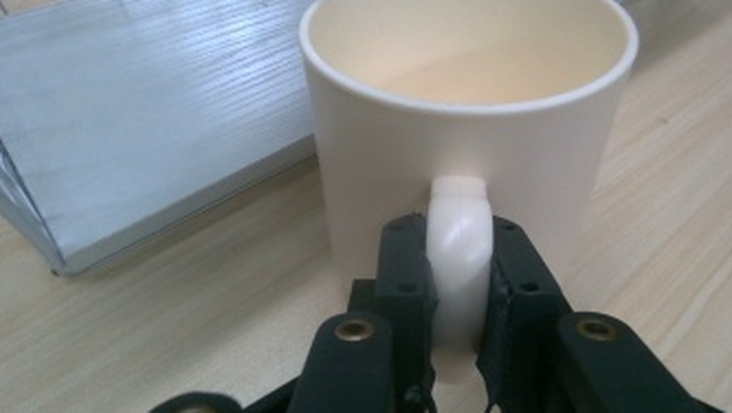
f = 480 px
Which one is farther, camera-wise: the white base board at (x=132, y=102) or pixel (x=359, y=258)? the white base board at (x=132, y=102)
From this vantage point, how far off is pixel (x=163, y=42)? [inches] 9.4 in
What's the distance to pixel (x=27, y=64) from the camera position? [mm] 224 mm
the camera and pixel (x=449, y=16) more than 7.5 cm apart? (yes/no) yes
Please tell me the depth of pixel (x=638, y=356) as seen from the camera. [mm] 61 mm
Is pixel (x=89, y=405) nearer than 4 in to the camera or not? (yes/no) no
